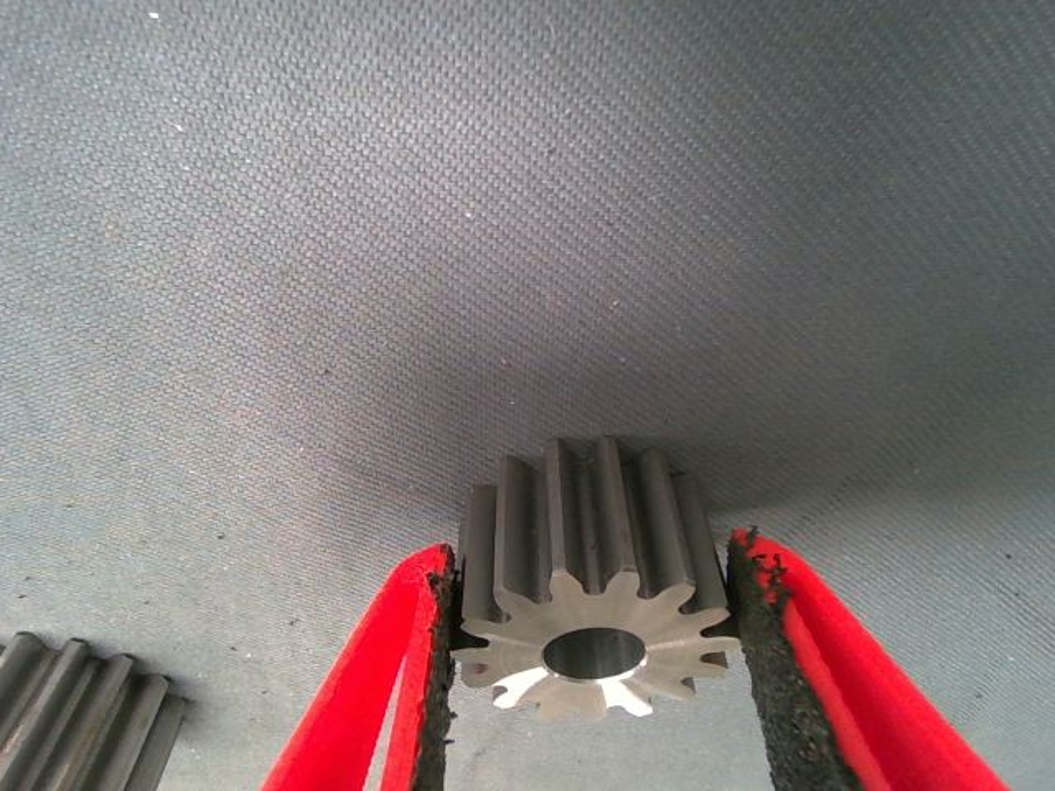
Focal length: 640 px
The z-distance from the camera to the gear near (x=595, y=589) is 8 cm.
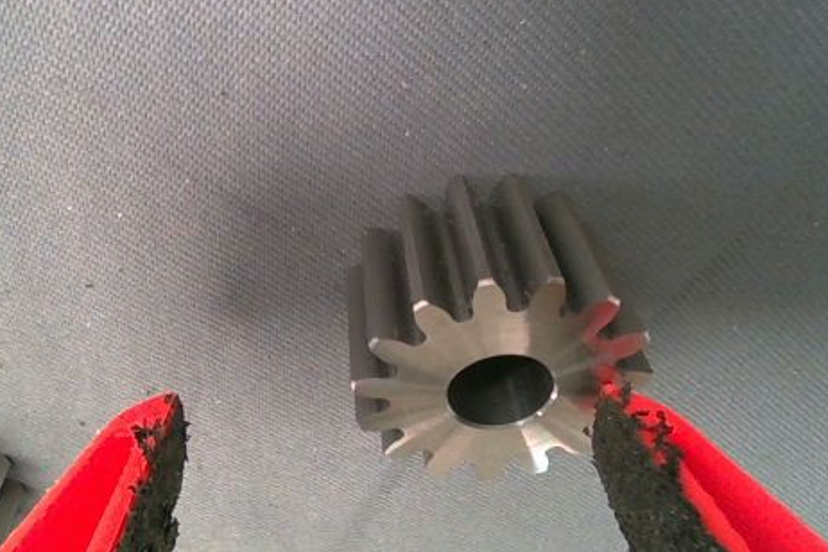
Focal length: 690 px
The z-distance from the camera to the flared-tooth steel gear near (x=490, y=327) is 9 cm.
